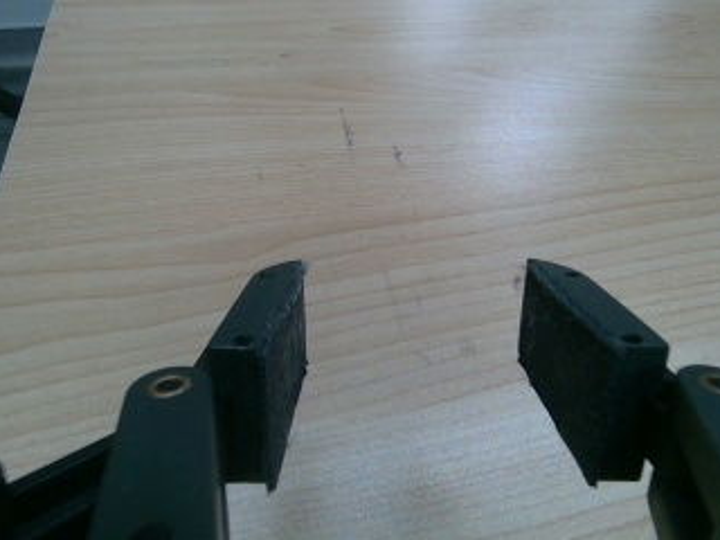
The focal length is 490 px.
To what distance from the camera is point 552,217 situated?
0.209 meters

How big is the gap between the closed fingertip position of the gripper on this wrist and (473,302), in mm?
74

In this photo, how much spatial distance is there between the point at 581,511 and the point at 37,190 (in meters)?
0.231

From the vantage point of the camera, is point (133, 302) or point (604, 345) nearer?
point (604, 345)

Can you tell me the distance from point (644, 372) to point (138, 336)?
0.492ft

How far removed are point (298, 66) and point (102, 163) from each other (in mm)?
115

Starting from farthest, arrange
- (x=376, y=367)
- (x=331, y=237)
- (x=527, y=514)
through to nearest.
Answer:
(x=331, y=237) → (x=376, y=367) → (x=527, y=514)

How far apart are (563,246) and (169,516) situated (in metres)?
0.187

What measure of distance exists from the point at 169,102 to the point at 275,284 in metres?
0.188

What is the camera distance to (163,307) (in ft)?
0.566

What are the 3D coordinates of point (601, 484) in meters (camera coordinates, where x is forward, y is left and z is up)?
(0.144, -0.072, -0.064)

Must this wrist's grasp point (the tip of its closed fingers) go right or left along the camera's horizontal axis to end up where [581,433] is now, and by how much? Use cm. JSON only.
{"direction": "right", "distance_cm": 2.6}

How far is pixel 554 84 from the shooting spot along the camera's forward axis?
0.892 ft

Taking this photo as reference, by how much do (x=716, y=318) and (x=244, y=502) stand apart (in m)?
0.180

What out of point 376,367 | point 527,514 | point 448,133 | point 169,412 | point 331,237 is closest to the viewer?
point 169,412

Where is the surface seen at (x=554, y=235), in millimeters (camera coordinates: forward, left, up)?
(204, -82, 15)

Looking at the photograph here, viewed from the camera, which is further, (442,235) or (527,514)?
(442,235)

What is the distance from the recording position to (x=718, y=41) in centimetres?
31.5

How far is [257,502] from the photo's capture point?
0.136m

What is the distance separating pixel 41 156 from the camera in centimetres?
21.4

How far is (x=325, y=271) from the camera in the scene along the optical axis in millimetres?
186

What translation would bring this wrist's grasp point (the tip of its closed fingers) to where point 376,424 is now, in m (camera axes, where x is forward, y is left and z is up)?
(0.038, 0.006, -0.040)

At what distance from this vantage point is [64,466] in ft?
0.209

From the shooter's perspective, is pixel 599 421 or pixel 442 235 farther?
pixel 442 235

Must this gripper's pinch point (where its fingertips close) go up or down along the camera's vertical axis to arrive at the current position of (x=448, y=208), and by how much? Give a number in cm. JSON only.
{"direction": "up", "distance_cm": 3.4}

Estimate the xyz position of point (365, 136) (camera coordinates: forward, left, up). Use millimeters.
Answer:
(235, -3, 64)

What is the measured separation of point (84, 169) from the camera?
0.210 m
